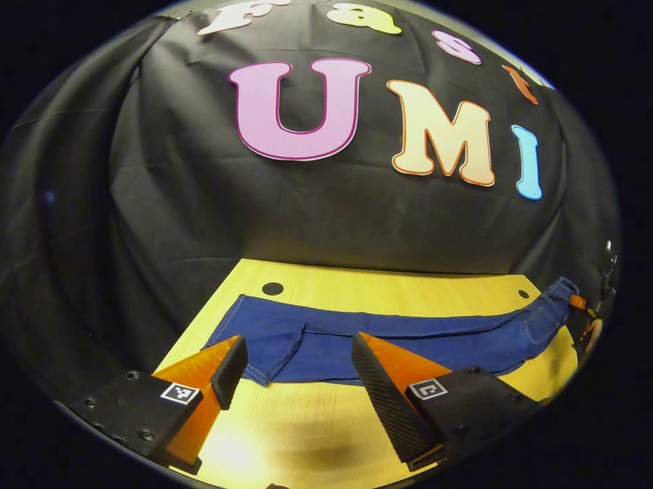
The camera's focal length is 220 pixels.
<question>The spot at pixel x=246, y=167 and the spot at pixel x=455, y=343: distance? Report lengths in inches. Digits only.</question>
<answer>26.2</answer>
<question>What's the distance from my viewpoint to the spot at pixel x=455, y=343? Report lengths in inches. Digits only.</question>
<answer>14.5</answer>
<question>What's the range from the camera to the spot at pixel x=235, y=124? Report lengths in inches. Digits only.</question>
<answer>16.1</answer>
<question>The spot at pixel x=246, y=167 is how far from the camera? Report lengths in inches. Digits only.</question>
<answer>18.4</answer>
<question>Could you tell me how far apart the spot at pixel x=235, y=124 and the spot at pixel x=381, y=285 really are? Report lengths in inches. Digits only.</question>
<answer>23.5</answer>
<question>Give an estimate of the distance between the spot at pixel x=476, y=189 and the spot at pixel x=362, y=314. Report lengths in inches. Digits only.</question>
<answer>19.1</answer>
